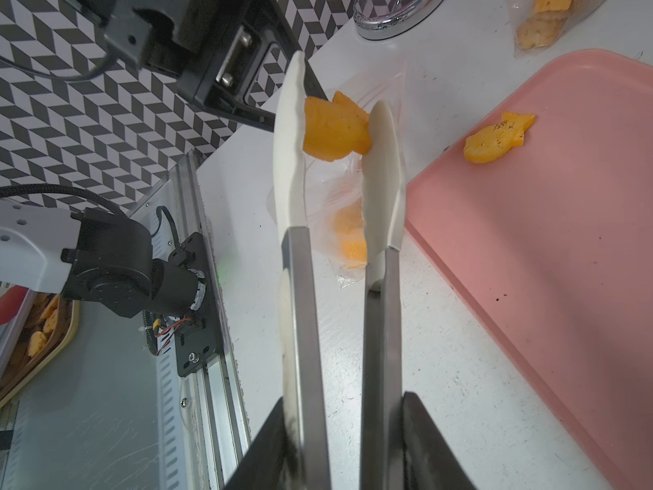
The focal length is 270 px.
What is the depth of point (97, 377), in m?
0.406
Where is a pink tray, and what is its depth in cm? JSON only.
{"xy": [560, 233], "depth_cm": 21.5}
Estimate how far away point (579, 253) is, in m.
0.205
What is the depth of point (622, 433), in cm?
16.3
